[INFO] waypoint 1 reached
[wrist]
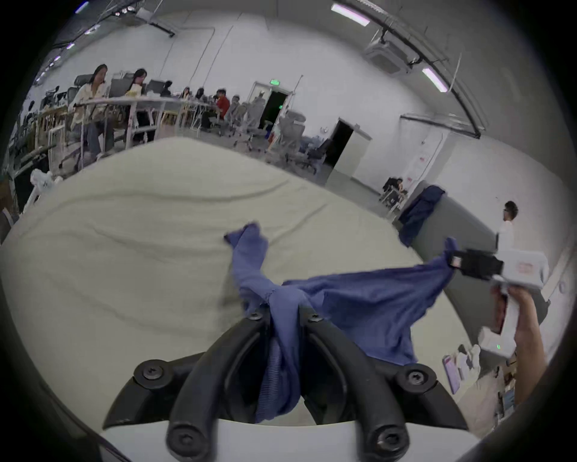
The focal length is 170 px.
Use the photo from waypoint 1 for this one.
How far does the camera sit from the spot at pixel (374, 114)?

roughly 5.49 metres

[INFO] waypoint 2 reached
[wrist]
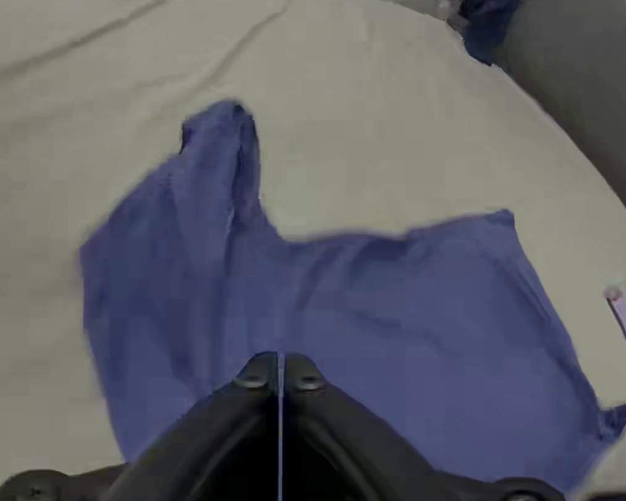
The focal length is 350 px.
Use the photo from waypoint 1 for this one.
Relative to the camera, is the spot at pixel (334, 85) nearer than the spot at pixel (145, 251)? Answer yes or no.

no

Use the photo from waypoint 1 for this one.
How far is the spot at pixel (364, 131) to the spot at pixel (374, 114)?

roughly 0.93 metres

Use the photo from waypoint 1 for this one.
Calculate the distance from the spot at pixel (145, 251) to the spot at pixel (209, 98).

roughly 5.30 metres

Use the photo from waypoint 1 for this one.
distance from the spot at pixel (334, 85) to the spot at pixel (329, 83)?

roughly 0.23 metres

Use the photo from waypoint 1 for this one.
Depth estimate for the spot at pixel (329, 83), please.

roughly 4.84 metres

